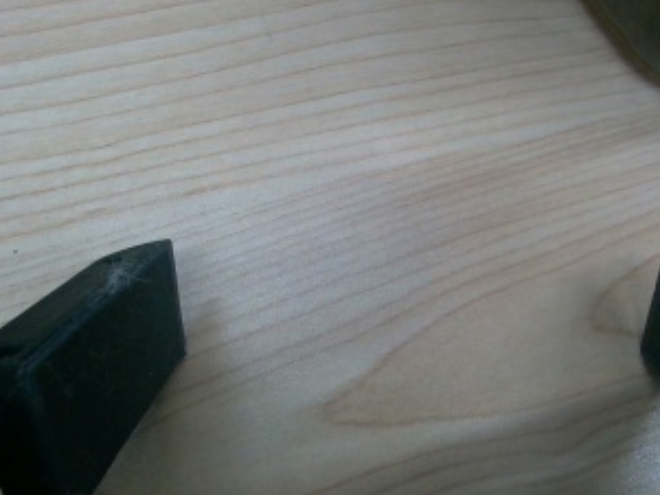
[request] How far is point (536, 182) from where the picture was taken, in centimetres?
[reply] Maybe 11.0 centimetres.
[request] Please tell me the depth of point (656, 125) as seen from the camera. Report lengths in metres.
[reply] About 0.115 metres.
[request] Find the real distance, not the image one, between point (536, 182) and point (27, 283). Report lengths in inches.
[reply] Roughly 4.6 inches in a straight line.
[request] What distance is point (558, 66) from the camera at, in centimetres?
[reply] 12.4 centimetres from the camera.
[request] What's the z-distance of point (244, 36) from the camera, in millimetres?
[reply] It's about 135 millimetres away.
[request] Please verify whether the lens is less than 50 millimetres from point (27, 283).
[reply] nope
